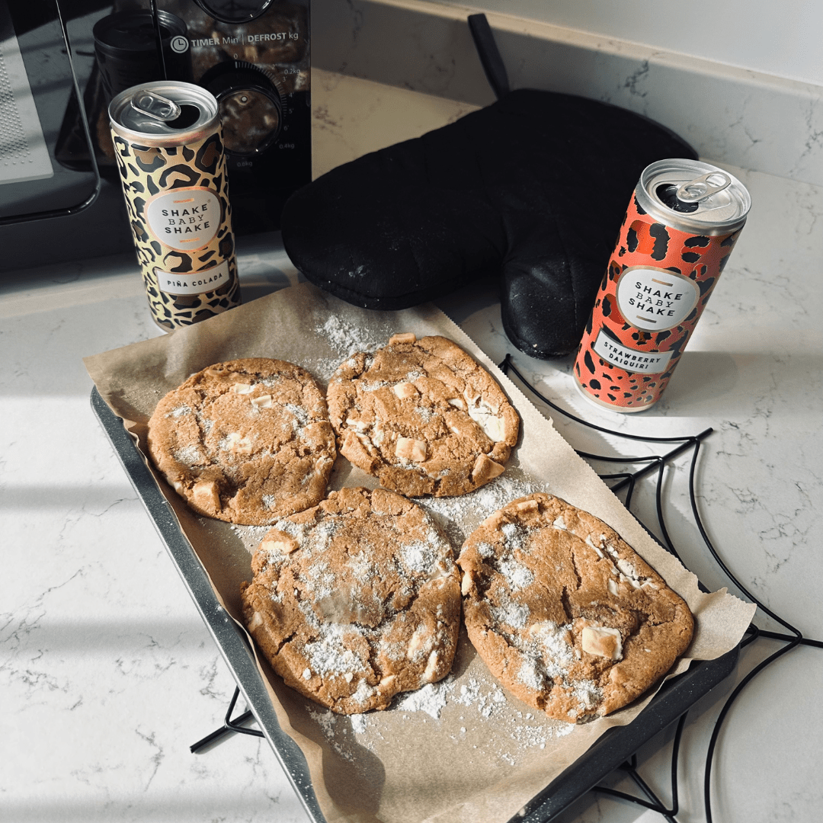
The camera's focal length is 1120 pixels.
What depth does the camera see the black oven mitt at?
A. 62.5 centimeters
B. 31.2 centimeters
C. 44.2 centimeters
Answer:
A
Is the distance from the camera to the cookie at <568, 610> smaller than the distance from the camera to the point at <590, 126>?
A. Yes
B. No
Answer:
A
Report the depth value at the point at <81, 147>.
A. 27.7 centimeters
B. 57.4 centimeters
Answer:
B
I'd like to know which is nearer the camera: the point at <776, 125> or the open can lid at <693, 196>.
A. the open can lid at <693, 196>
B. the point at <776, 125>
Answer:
A
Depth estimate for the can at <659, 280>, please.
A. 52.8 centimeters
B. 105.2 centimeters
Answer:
A
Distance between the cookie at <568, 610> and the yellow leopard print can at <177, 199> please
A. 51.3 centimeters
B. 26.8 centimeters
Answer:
B
